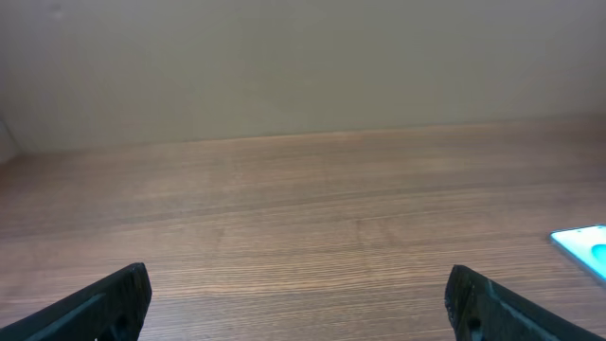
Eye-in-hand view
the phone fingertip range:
36.7 cm.
